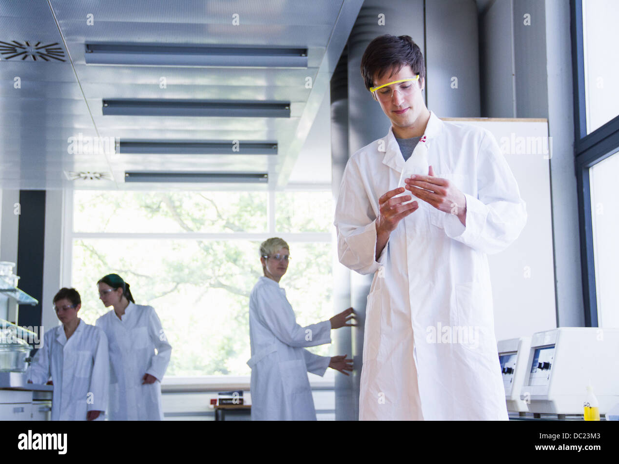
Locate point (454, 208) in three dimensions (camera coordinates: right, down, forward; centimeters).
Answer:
(34, -5, 154)

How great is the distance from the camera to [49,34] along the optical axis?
3185 millimetres

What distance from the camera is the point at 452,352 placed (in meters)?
1.52

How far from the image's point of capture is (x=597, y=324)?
2.90m

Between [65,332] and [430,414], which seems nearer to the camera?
[430,414]

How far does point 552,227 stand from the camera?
2.93 m

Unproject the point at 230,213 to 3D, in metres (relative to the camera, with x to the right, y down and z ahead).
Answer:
(-0.88, -0.20, 7.41)

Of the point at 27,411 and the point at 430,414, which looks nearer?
the point at 430,414

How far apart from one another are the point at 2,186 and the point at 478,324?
18.2ft

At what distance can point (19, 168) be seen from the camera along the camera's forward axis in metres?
5.51

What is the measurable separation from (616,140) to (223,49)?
6.44ft

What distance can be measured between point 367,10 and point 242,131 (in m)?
1.37

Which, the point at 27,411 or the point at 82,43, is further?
the point at 27,411

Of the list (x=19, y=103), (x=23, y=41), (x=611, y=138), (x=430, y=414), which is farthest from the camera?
(x=19, y=103)

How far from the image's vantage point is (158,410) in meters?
4.50

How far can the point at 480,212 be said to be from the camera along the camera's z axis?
1.58 metres

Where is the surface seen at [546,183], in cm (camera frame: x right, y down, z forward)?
(100, -20, 279)

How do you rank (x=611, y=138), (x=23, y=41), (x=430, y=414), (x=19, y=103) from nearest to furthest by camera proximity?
1. (x=430, y=414)
2. (x=611, y=138)
3. (x=23, y=41)
4. (x=19, y=103)

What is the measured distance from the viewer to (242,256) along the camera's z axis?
7336 millimetres

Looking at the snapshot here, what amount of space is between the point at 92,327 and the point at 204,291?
2.69m

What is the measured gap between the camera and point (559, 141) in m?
3.02

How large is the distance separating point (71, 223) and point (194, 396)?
2275mm

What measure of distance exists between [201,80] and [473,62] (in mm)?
1521
